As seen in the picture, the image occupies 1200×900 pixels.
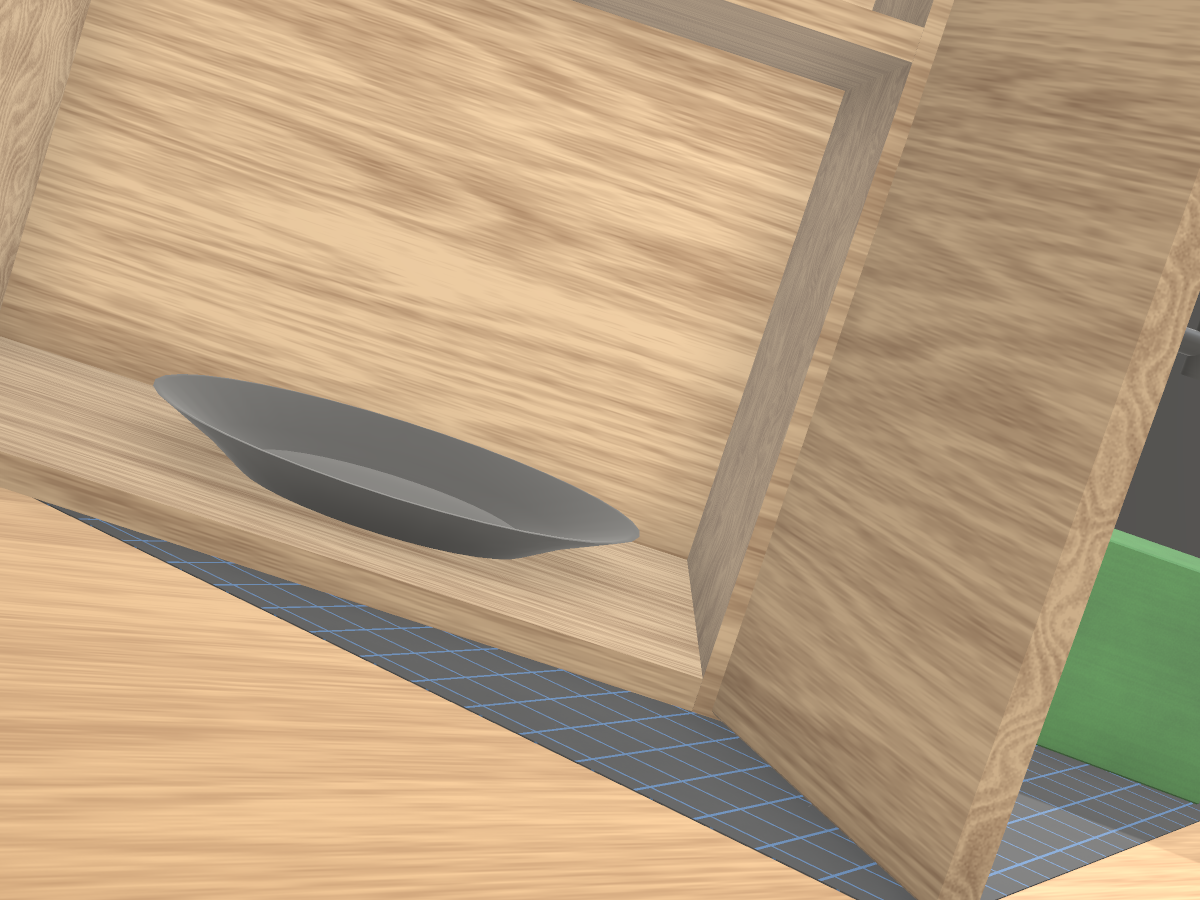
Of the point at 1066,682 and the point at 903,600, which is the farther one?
the point at 1066,682

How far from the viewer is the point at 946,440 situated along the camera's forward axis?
71.8 cm

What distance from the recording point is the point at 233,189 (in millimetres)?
1063

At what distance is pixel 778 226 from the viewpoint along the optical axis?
3.481 feet

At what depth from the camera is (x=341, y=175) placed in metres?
1.061

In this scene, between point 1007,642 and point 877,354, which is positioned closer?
point 1007,642

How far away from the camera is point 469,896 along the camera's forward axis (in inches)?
21.70

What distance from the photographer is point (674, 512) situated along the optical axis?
107.8 centimetres

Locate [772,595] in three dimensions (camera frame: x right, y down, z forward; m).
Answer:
(0.062, 0.053, 0.802)

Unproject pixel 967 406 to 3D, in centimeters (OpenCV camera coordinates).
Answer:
(11.8, -1.4, 71.2)

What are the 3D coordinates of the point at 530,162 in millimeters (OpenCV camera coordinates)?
(-33, -137, 1059)

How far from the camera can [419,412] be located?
1075mm

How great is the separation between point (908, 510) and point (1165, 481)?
4083 mm

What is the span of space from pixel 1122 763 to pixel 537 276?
0.352 metres

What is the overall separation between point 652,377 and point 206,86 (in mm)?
254

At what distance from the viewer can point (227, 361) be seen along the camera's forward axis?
1073 millimetres

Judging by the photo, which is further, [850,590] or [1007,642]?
[850,590]

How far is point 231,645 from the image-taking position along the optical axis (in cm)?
71.0

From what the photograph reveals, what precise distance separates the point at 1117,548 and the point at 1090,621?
3.4 centimetres

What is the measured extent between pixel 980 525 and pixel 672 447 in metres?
0.398

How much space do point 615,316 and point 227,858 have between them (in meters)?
0.575

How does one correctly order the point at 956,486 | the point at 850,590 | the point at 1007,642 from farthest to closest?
the point at 850,590, the point at 956,486, the point at 1007,642

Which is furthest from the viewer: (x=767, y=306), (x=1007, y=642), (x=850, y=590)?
(x=767, y=306)
